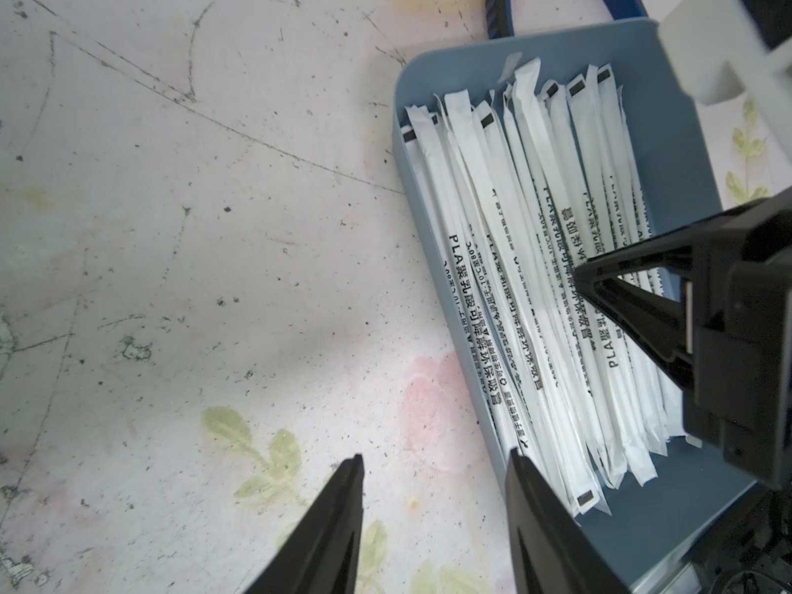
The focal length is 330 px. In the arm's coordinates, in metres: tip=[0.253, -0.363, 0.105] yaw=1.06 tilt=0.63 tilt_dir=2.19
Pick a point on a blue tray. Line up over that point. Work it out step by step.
Blue tray: pixel (662, 512)
Spot straight below the gripper: (388, 405)
Gap right in the picture ≈ 0.159 m
Gap up in the picture ≈ -0.065 m
Picture right, in the arm's axes = (cos(yaw), sin(yaw)) = (cos(1.06), sin(1.06)) = (0.489, 0.872)
Picture up, in the arm's axes = (-sin(yaw), cos(yaw)) = (-0.872, 0.489)
Move = gap right × picture right + gap up × picture up = 0.159 × (0.489, 0.872) + (-0.065) × (-0.872, 0.489) = (0.134, 0.107) m
New position = tip + move = (0.253, -0.363) + (0.134, 0.107) = (0.387, -0.256) m
Length of the move = √(0.134² + 0.107²) = 0.171 m
Lined up to begin with (within 0.02 m)? 0.171 ≥ 0.02, so no
